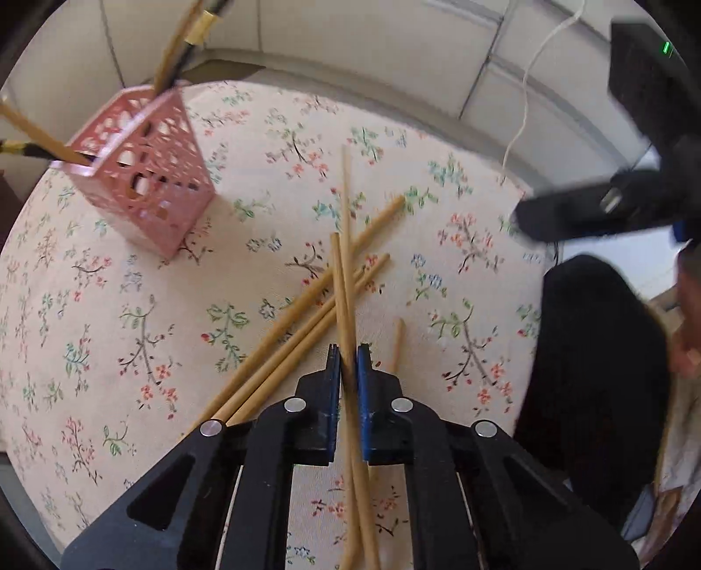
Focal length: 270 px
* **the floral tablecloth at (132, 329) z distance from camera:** 13.1 cm
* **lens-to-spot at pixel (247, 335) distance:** 14.2 cm
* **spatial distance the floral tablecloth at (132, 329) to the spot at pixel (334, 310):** 13.5 cm
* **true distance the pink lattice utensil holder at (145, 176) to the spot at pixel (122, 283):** 9.1 cm
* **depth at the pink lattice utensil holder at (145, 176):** 9.7 cm
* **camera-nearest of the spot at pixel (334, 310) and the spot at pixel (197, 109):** the spot at pixel (334, 310)
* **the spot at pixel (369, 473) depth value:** 12.0 cm
